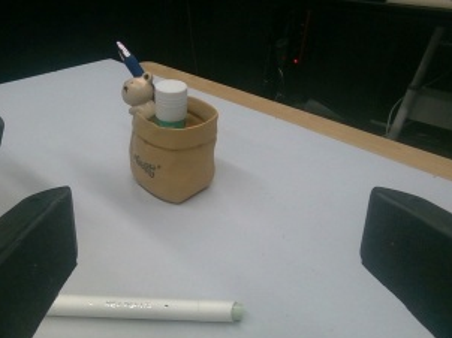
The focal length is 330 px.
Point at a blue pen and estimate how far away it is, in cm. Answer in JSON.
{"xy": [127, 57], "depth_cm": 28.8}
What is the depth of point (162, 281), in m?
0.23
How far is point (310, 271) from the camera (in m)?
0.24
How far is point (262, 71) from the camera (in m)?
1.58
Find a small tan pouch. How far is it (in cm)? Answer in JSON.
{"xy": [171, 153], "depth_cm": 27.0}
